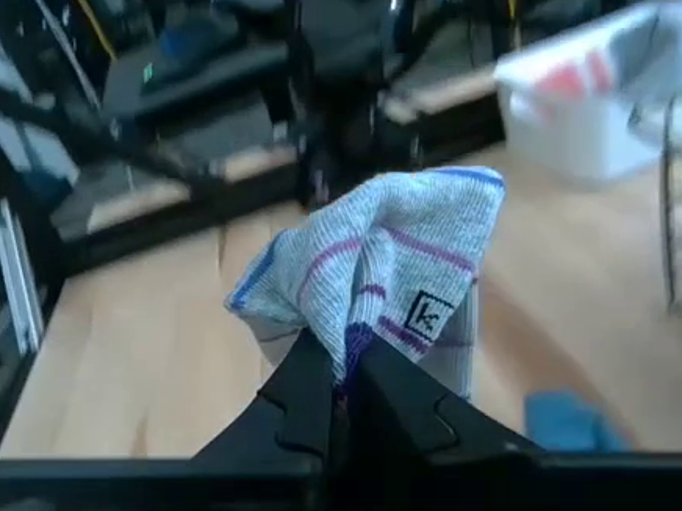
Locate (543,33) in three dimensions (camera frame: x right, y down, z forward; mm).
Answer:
(1260, -1395, 3305)

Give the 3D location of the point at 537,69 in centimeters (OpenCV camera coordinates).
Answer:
(18.3, -17.5, 49.4)

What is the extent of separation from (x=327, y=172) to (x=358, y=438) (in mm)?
463

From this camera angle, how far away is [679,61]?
44.3cm

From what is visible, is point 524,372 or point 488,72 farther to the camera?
point 488,72

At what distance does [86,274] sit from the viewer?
0.555 meters

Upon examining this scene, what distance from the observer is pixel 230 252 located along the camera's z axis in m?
0.516

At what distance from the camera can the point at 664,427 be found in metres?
0.273

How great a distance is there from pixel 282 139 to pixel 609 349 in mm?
512

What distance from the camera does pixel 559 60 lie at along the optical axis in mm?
497

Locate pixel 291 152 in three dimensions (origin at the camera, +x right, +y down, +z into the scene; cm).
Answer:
(-6.6, -13.6, 66.6)

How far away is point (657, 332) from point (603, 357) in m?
0.038

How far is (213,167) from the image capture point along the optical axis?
2.305 feet

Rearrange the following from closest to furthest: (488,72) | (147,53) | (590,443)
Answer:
(590,443) < (488,72) < (147,53)

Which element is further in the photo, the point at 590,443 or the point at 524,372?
the point at 524,372

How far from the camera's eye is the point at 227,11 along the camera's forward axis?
1146 mm

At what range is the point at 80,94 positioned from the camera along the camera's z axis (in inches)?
125.68

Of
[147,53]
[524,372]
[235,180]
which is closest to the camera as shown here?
[524,372]

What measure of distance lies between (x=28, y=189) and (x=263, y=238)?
0.252 meters

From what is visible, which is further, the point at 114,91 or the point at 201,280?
the point at 114,91

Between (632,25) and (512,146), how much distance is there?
153 millimetres

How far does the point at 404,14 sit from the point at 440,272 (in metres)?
0.459

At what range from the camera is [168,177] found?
1.725ft
